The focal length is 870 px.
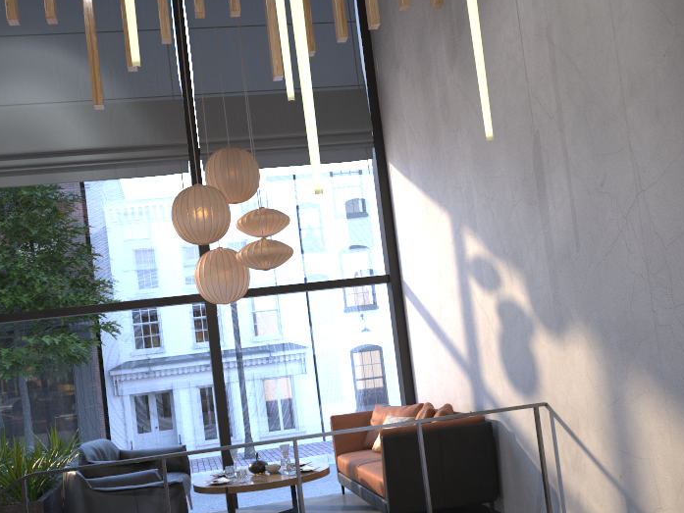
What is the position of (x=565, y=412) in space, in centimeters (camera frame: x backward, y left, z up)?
(-513, -133, -93)

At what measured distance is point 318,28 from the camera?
8.79m

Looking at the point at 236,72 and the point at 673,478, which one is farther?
the point at 236,72

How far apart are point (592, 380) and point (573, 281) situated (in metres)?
0.56

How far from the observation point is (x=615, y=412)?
453cm

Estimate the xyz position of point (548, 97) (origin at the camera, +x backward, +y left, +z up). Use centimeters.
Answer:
(-501, -118, 91)

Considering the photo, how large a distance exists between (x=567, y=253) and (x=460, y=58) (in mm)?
2056

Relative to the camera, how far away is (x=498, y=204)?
19.4 feet

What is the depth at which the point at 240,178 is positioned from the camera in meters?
7.21

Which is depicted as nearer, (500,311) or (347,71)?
(500,311)

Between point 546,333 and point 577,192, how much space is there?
0.99 metres

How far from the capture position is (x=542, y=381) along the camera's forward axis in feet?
17.8

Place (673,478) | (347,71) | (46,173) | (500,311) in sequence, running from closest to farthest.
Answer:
(673,478), (500,311), (46,173), (347,71)

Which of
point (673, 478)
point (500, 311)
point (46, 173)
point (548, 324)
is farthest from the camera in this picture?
point (46, 173)

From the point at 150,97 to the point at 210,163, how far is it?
4.96ft

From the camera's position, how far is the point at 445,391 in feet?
24.5

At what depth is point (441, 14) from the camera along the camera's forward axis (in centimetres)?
670

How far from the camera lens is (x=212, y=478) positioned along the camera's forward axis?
7.05 m

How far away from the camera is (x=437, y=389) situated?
7691mm

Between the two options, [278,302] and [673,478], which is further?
[278,302]

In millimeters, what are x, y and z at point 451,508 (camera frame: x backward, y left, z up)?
(-6740, -864, -1982)

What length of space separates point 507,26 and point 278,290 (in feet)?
12.4

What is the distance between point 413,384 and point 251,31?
381 centimetres
